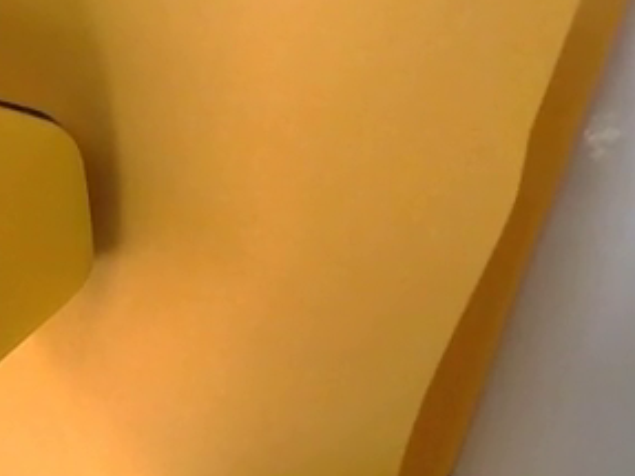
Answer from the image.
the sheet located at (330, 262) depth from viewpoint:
3.1 in
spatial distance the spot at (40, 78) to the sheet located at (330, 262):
1.4 in
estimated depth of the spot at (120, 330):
3.5 in
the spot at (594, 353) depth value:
2.8 in
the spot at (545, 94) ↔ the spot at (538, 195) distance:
0.3 in
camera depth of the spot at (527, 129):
2.8 in
